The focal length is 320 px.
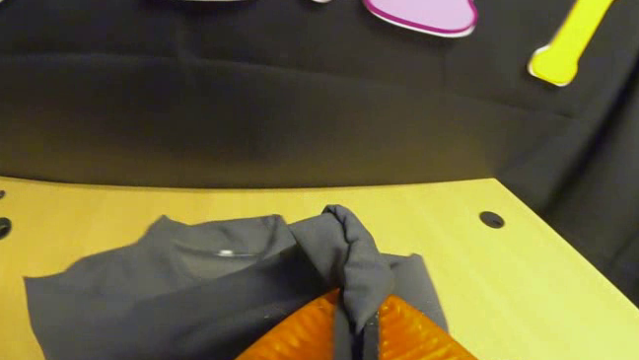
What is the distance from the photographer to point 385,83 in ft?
1.214

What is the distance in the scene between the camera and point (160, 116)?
0.341 m

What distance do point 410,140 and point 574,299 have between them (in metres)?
0.431

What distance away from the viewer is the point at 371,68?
1.139ft

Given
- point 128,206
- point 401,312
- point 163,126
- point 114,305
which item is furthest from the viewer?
point 128,206

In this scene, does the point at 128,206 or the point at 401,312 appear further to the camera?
the point at 128,206

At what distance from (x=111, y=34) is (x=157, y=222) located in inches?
10.79

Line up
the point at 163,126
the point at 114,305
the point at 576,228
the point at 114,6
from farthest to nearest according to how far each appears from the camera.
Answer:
the point at 576,228
the point at 163,126
the point at 114,305
the point at 114,6

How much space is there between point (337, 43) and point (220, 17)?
13.0 centimetres

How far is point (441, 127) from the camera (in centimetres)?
46.3

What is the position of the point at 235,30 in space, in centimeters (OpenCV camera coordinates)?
(-8.9, -16.6, 27.5)

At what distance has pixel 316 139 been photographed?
0.431 m

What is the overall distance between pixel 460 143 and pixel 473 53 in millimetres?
203

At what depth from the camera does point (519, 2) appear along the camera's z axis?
0.288 metres

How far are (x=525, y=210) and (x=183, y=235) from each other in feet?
2.146

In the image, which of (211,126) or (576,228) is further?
(576,228)

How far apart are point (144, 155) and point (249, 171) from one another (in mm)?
159

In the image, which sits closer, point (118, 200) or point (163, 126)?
point (163, 126)

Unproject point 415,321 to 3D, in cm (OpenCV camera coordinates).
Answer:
(3.7, 6.7, 11.4)

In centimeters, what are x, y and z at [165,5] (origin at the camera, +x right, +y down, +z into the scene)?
(-15.6, -18.2, 23.3)

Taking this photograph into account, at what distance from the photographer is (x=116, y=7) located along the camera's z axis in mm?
218

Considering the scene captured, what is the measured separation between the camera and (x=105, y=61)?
260 millimetres

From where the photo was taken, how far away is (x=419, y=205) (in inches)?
21.55
